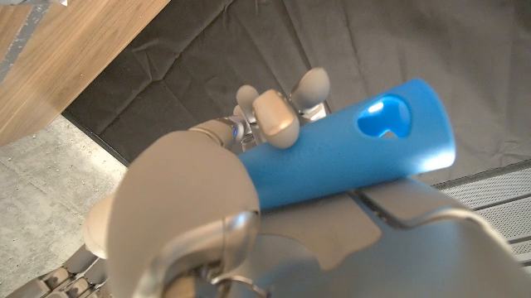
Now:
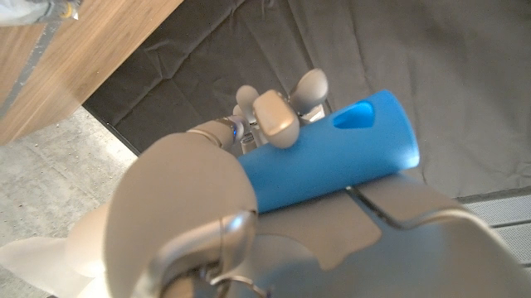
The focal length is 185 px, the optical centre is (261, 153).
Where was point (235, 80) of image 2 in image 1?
[229, 78]
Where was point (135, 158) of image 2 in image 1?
[124, 168]
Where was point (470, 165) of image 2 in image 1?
[458, 148]
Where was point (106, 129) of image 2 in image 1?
[90, 138]
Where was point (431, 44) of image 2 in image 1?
[418, 33]
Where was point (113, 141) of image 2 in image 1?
[97, 151]
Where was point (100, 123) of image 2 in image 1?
[83, 133]
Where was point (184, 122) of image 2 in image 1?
[177, 126]
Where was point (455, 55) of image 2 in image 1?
[440, 43]
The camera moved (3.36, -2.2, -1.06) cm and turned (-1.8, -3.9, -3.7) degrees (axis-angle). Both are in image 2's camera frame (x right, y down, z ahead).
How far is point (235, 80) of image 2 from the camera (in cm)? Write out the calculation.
Same point in image 1: (229, 78)
Lens distortion: small, but non-square pixels can throw off triangulation
Depth by eye: about 52.1 cm
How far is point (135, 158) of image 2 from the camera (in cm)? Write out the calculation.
Same point in image 1: (124, 168)
Lens distortion: small
With the camera's turn undone = (124, 168) rotated by (1.8, 3.9, 3.7) degrees = (142, 154)
Shift in x = 142 - 135 = 7 px, too small to triangulate
Depth by eye: about 81.7 cm
